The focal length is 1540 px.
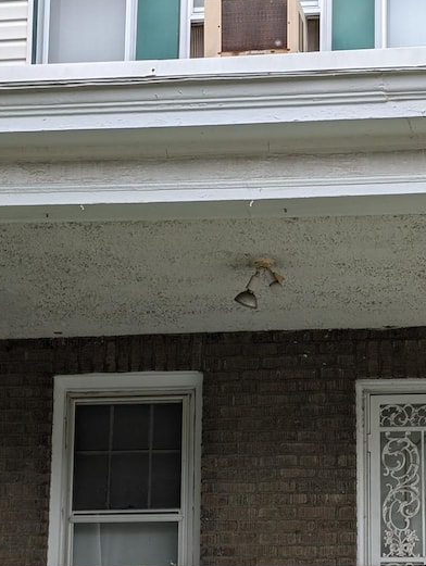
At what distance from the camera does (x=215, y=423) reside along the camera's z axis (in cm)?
962

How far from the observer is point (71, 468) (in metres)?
9.87

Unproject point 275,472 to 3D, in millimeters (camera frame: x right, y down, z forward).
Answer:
(384, 1162, 9474)

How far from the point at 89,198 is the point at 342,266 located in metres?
1.75

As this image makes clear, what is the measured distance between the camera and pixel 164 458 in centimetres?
984

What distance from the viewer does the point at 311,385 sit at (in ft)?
31.5

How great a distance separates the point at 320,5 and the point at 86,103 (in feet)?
7.42

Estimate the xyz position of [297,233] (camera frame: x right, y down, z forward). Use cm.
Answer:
(43, -26, 795)

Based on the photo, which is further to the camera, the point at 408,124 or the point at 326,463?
the point at 326,463

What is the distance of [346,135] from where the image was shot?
715 cm

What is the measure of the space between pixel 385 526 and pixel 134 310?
201cm

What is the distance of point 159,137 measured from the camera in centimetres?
721

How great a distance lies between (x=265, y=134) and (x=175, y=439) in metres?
3.22

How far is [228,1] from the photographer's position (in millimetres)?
8451

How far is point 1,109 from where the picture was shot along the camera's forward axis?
7.24 metres

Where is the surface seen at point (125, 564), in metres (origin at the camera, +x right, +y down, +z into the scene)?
(-0.55, 1.78, 9.72)

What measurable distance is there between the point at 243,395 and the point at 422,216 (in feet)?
7.79

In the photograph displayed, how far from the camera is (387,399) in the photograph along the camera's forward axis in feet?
31.4

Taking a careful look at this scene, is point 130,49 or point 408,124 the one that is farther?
point 130,49

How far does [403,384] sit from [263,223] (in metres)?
2.15
